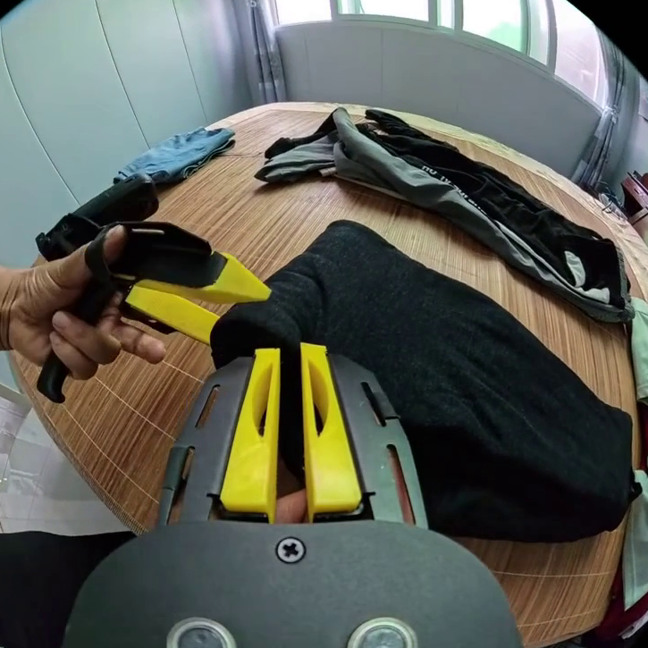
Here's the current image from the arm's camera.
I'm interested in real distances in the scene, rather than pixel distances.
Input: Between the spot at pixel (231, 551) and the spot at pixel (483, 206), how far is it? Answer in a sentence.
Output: It's about 635mm.
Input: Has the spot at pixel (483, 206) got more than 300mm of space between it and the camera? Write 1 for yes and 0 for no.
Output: 1
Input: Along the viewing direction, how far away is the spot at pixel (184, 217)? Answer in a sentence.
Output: I'd say 483mm.
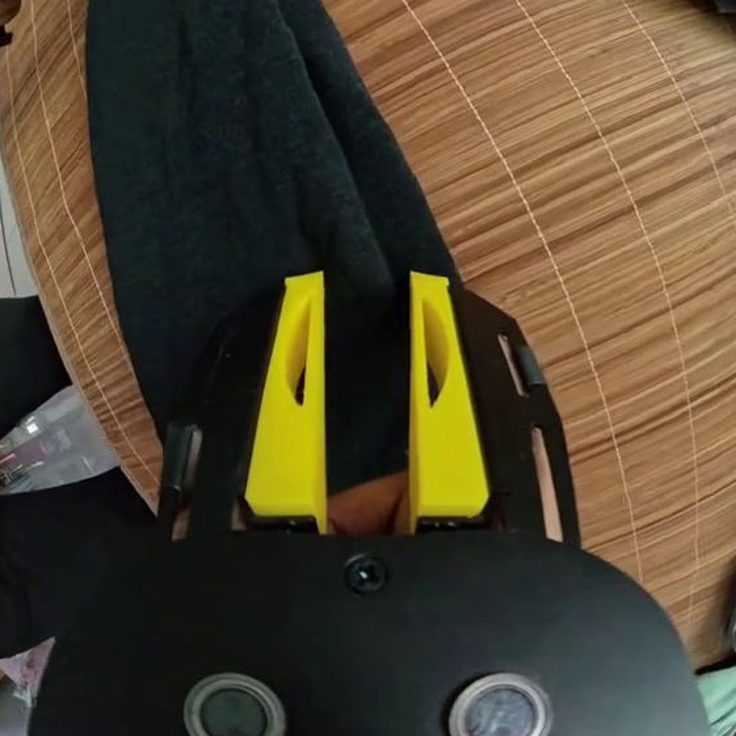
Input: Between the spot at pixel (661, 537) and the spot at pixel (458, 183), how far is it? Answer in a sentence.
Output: It's about 349mm.
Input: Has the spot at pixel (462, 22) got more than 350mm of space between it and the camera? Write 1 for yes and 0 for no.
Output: 0
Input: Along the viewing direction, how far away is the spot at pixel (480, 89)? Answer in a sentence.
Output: I'd say 160mm.
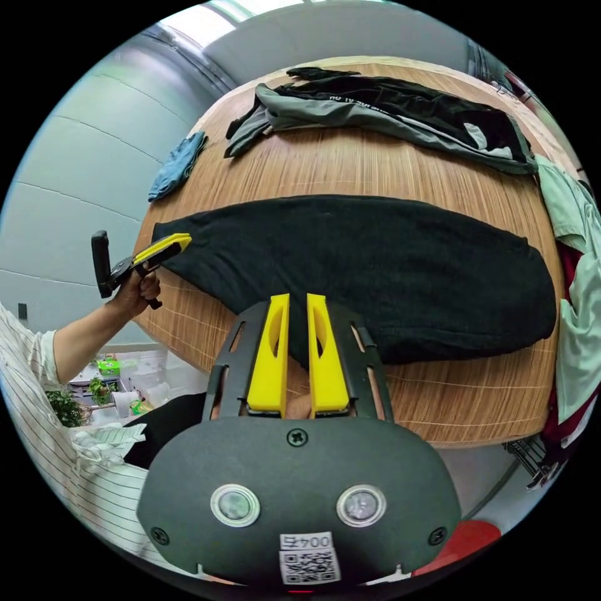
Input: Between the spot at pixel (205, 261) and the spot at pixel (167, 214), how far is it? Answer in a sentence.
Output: It's about 501mm.
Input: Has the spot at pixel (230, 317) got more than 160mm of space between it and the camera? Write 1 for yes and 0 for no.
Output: 1
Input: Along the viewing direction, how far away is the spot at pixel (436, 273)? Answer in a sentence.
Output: I'd say 205mm.
